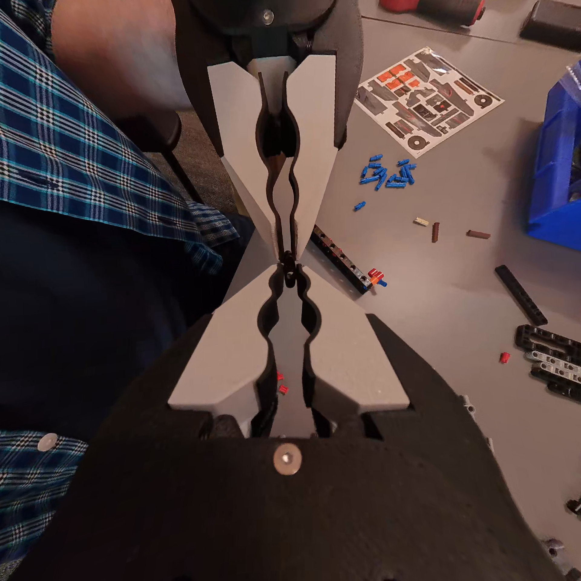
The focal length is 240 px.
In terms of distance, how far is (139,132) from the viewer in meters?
0.323

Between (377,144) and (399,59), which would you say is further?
(399,59)

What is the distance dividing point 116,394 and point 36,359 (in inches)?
2.58

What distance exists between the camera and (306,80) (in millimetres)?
122

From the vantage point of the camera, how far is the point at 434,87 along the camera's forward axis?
0.355m

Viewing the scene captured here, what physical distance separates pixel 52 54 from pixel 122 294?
0.227 meters

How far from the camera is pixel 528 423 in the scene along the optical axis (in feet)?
0.757

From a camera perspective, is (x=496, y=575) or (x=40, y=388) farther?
(x=40, y=388)

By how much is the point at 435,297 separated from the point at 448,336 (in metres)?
0.044

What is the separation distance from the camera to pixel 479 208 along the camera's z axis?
0.297 metres

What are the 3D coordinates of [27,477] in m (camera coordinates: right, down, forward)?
(-0.166, 0.118, 0.154)

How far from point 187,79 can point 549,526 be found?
1.377 feet

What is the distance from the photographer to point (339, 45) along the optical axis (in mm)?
119

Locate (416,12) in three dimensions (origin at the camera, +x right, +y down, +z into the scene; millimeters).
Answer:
(210, -463, 405)

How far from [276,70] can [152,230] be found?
16.3cm

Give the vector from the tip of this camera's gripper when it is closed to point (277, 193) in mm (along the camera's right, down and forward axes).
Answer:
(-18, -110, 161)

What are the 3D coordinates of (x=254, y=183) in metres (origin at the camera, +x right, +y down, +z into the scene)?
(-0.019, -0.058, 0.131)

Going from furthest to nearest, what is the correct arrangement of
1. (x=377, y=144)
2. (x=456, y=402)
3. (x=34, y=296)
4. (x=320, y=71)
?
(x=377, y=144), (x=34, y=296), (x=320, y=71), (x=456, y=402)

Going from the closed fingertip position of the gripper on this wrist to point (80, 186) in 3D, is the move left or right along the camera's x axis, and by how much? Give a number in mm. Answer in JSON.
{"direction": "left", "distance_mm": 144}

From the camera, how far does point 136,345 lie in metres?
0.213

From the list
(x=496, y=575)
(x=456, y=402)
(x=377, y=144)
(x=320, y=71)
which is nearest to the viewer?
(x=496, y=575)

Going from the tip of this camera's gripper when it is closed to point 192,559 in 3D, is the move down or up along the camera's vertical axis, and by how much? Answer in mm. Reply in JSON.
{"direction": "down", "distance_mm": 56}

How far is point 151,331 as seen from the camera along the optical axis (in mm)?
226

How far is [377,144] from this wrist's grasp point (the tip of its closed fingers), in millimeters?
281

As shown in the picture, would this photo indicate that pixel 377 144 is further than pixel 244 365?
Yes

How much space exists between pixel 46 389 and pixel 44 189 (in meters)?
0.124

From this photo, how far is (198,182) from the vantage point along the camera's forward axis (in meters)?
1.225
